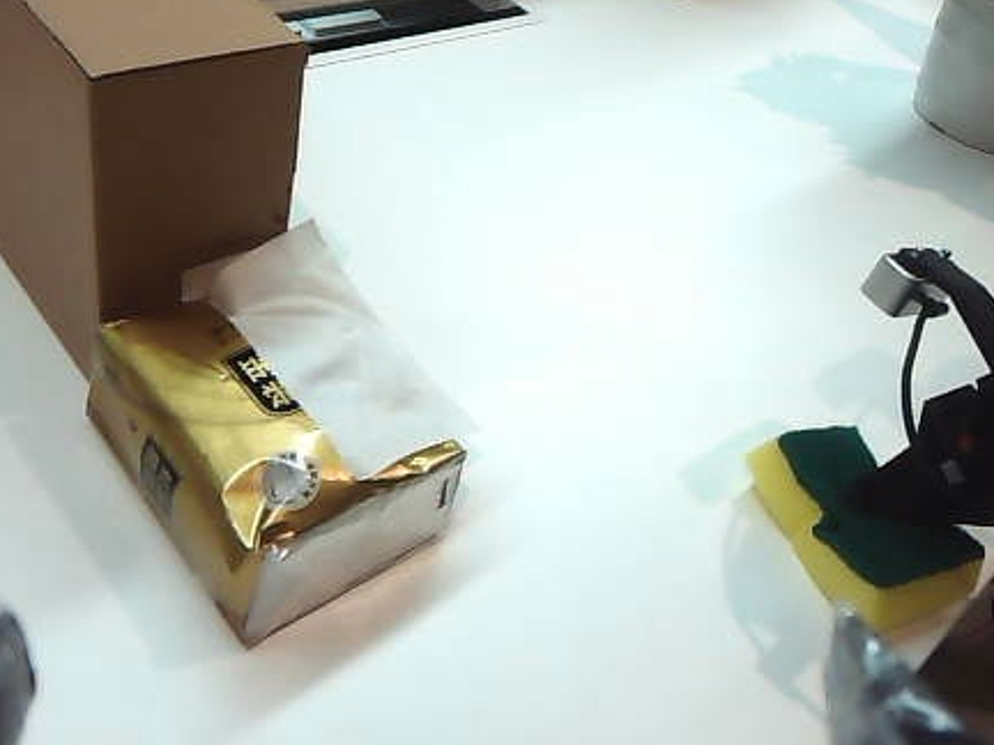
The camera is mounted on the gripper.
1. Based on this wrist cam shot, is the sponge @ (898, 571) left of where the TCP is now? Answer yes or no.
No.
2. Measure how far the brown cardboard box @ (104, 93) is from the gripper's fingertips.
33.2 centimeters.
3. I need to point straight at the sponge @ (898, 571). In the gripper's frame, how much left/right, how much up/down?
Right 17.5 centimeters, down 28.3 centimeters.
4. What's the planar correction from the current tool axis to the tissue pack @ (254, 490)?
Left 9.5 centimeters, down 19.4 centimeters.
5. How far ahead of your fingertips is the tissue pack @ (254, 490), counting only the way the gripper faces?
23.0 centimeters.
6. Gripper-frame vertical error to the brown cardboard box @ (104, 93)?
Down 6.0 centimeters.
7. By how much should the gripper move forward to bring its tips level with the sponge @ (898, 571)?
27.8 centimeters.
